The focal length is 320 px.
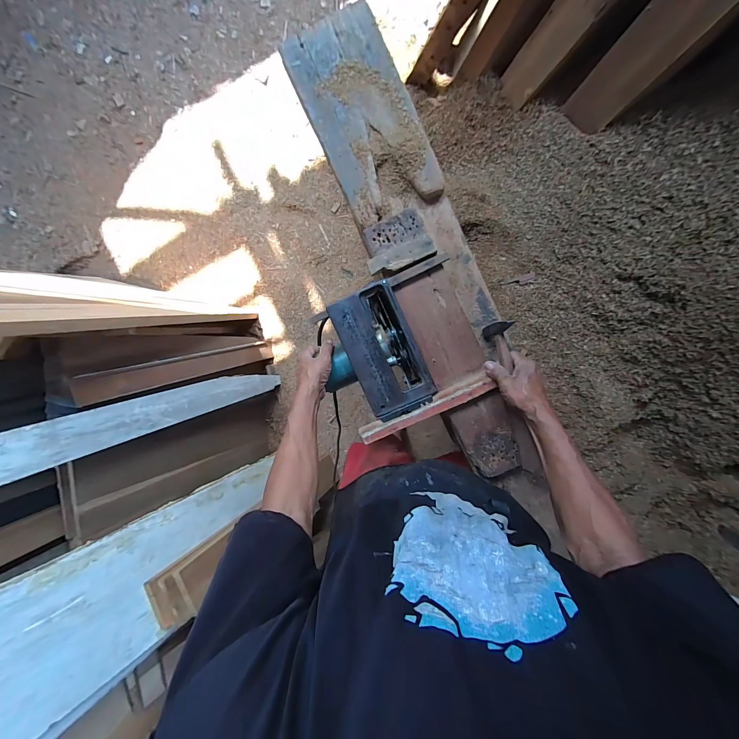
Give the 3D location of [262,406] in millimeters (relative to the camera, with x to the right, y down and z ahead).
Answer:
(-415, 143, 1244)

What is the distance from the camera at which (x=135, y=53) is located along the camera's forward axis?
4.741 ft

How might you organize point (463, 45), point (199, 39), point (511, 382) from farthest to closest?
point (199, 39) → point (463, 45) → point (511, 382)

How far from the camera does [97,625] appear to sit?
0.689 meters

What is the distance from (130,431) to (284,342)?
2.227ft

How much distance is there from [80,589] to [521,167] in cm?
150.9

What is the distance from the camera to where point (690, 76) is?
24.62 inches

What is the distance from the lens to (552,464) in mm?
479

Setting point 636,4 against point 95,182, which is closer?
point 636,4

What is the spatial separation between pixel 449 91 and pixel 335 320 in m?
1.101

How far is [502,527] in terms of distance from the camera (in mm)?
393

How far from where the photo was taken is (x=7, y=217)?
1.586 m

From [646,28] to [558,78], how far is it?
0.707ft

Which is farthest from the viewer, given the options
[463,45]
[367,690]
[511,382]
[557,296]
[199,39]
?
[199,39]

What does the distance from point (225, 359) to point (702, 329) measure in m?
1.392

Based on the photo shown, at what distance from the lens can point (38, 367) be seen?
0.767 m

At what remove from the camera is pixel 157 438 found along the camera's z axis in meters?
0.945

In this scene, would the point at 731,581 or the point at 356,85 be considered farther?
the point at 731,581

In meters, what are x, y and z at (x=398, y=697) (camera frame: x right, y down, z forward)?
(0.017, 0.197, 0.191)

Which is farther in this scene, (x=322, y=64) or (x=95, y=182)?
(x=95, y=182)

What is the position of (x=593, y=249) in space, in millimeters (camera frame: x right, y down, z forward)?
(570, -307, 812)

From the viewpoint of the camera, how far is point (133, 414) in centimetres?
85.8

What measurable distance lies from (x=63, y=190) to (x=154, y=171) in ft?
1.644
